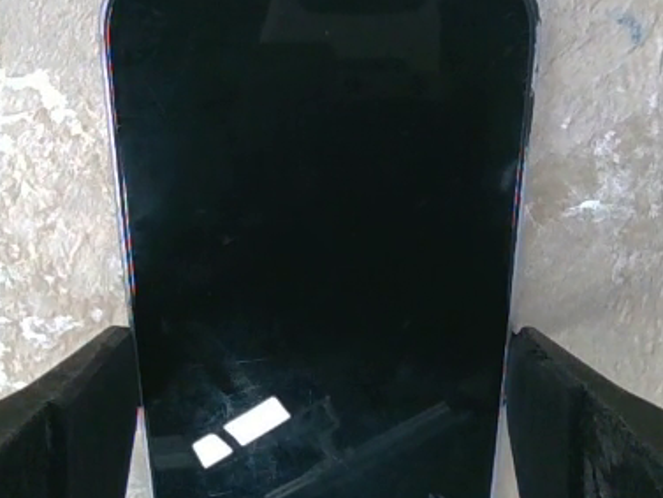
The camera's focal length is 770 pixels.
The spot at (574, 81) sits 13.3 centimeters from the camera.
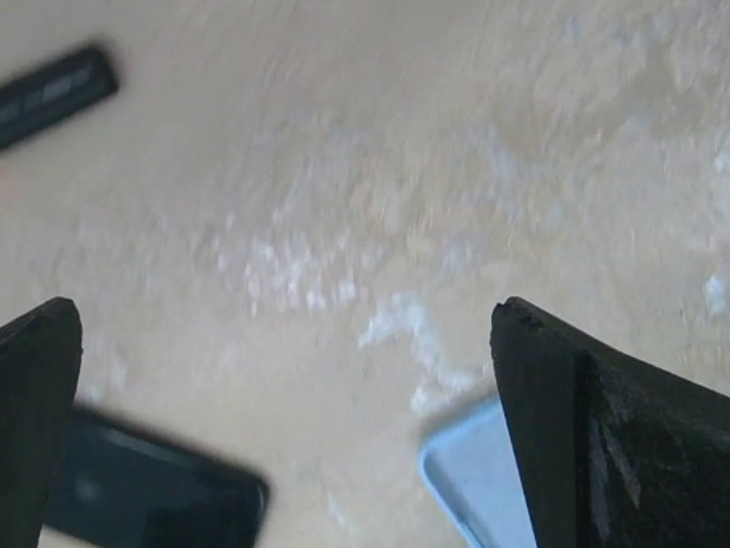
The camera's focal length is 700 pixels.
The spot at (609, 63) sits 26.6 centimeters from the camera.
